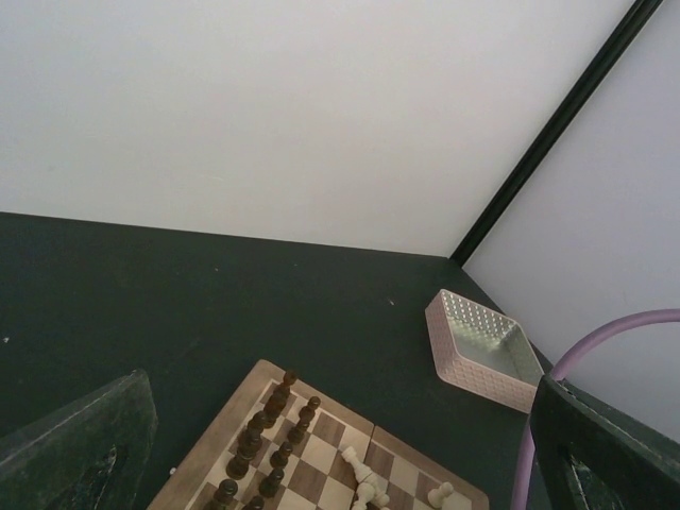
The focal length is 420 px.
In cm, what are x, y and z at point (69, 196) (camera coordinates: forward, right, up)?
(54.8, -36.2, 8.2)

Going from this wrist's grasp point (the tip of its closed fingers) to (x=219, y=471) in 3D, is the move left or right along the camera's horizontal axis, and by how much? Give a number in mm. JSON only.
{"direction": "left", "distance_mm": 101}

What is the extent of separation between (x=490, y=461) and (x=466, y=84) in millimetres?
587

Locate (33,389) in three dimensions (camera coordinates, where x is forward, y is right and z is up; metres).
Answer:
(0.349, -0.261, -0.112)

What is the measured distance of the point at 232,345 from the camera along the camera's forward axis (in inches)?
19.03

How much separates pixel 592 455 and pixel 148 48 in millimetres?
558

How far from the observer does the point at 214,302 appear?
526 millimetres

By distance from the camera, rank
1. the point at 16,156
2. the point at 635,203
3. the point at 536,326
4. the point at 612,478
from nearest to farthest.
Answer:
1. the point at 612,478
2. the point at 16,156
3. the point at 635,203
4. the point at 536,326

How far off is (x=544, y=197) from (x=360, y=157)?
0.436 metres

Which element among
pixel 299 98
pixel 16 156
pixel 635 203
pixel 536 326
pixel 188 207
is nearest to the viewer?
pixel 16 156

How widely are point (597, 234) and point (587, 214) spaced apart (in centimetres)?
4.6

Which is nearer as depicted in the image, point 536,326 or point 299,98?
point 299,98

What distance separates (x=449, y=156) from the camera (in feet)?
2.653

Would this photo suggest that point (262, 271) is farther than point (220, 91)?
Yes

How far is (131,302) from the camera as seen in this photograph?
1.536 ft

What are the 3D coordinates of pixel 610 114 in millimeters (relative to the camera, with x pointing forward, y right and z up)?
(794, 517, 276)

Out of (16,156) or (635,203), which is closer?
(16,156)

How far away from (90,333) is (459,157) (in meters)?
0.690

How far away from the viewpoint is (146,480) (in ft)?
1.088

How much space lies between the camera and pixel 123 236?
0.550 meters

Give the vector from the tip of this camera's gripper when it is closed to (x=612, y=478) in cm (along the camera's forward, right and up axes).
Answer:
(-2.8, 4.4, -0.3)

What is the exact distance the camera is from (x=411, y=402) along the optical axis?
54.1 cm

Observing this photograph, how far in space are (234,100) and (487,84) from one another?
446 millimetres

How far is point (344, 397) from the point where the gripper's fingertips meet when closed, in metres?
0.422

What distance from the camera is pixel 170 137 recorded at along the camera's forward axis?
0.555 m

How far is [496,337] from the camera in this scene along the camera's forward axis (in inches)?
30.13

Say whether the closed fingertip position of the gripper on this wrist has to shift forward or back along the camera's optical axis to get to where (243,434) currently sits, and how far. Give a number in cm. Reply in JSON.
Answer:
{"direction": "forward", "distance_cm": 26.6}
